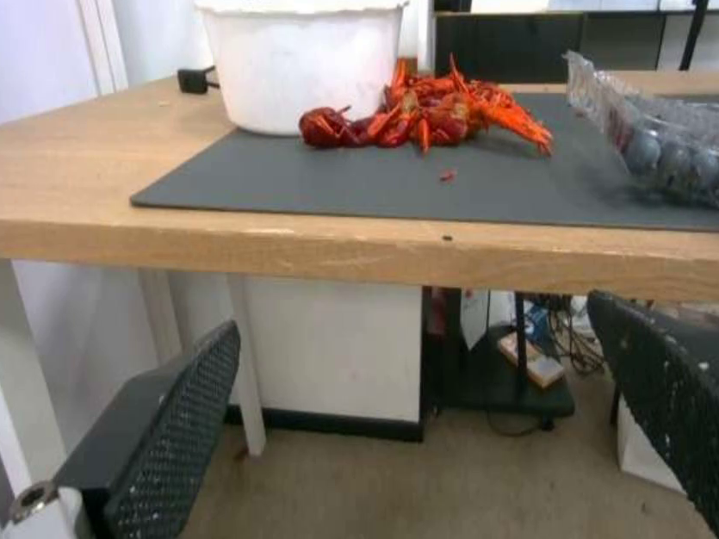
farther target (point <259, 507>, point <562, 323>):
point <562, 323>
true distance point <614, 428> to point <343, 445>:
78.2 cm
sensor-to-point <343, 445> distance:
116.4 cm
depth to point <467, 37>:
66.8 cm
